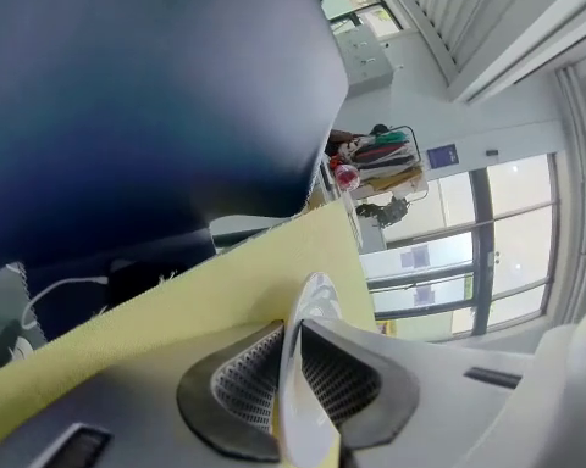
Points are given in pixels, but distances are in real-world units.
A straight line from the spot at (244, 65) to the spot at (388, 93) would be 10.5ft long.
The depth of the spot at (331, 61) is 0.4ft.
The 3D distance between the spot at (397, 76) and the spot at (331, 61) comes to 10.7ft.
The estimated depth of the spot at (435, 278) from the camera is 9.5ft.
